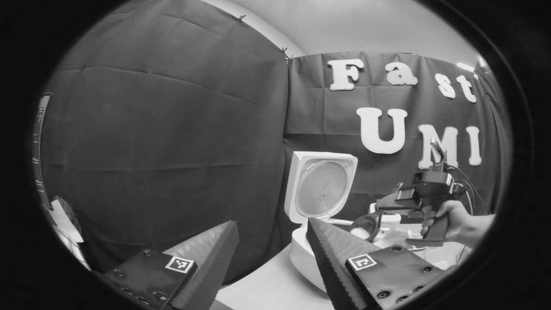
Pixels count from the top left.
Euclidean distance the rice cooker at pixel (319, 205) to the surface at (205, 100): 27.4 in
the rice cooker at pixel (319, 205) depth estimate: 20.5 in
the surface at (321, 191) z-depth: 19.7 in
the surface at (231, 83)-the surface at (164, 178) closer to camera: the surface at (164, 178)
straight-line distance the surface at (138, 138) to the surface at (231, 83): 23.1 in
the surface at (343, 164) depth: 19.4 in
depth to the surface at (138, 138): 16.5 in
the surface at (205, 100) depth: 26.1 in
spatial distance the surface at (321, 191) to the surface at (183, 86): 28.3 in
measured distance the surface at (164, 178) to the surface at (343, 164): 26.2 in
